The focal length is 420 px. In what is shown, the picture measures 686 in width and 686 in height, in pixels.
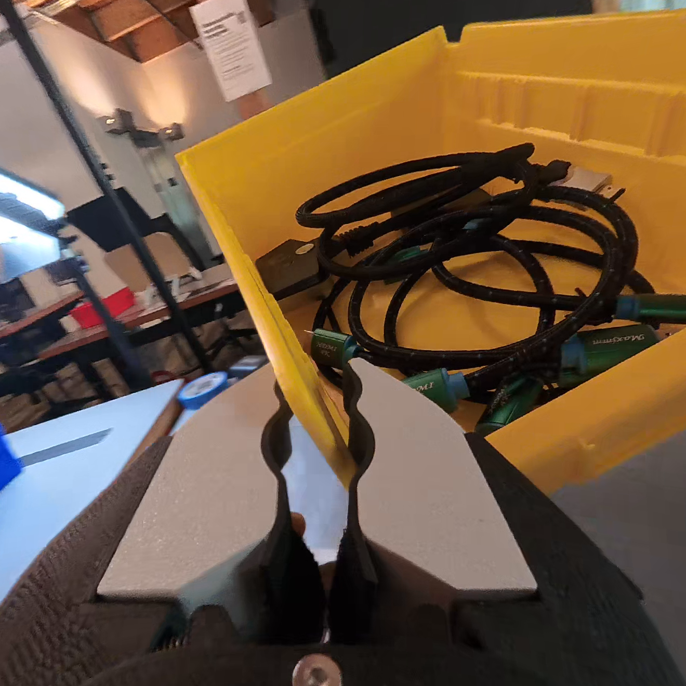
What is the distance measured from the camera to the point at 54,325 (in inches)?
89.54

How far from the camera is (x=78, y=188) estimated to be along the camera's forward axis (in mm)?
4485

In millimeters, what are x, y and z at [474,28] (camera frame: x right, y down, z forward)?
(81, -195, 298)

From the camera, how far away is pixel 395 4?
54.5cm

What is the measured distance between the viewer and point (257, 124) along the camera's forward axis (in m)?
0.310

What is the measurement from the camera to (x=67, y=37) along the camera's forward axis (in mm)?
4466

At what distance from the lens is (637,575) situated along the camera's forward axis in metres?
0.271

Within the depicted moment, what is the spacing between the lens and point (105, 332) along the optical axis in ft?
6.201

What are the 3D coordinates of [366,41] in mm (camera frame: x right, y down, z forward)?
(24, -350, 549)

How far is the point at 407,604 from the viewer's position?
0.064 m

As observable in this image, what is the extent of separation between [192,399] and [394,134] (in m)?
0.559

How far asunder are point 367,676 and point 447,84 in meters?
0.378

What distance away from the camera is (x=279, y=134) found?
0.318 metres

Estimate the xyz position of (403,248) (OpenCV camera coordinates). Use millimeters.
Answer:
(36, -54, 266)

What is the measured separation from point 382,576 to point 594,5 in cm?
68.0
